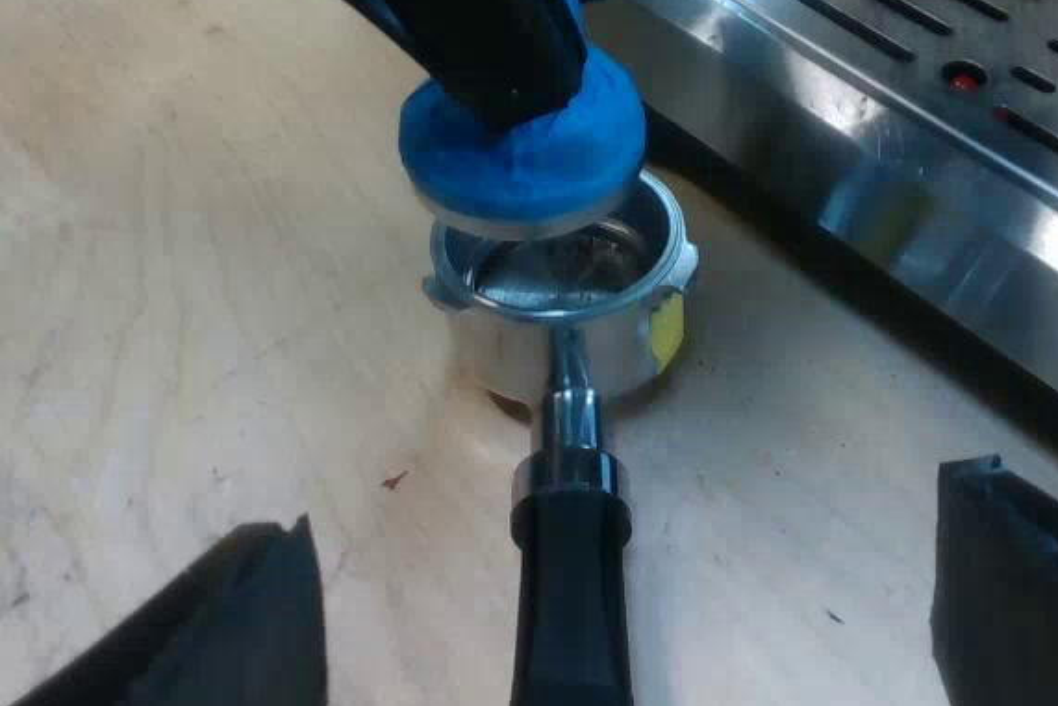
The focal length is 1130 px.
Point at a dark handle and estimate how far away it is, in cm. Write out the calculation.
Pixel: (569, 697)
Opposite edges: (519, 617), (625, 617)
Apparent size = 625 − 519 = 106 px
Actual size ≈ 2.1 cm
Distance = focal length × actual size ÷ apparent size = 1130 × 2.1 ÷ 106 = 22.4 cm
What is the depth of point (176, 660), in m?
0.079
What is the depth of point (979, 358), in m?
0.288
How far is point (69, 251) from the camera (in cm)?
31.3
